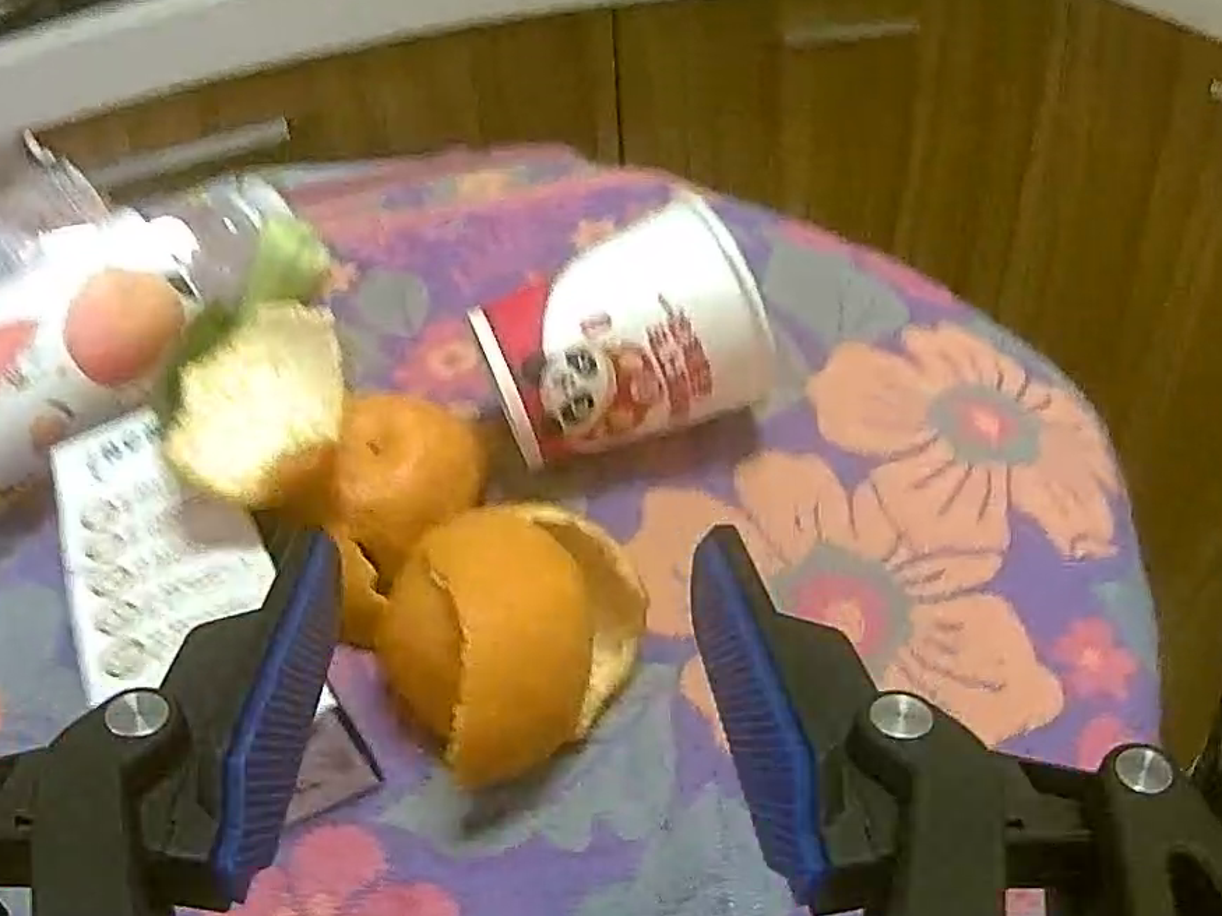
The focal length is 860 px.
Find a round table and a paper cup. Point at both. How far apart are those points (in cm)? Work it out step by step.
Round table: pixel (946, 496), depth ≈ 23.1 cm
Paper cup: pixel (624, 345), depth ≈ 23.2 cm
Difference in the image plane ≈ 10.8 cm
Depth difference = 23.2 - 23.1 = 0.1 cm
Total distance = √(difference in the image plane² + depth difference²) = √(10.8² + 0.1²) = 10.8 cm
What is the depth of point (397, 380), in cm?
31.2
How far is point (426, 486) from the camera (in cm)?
22.8
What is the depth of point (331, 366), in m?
0.234
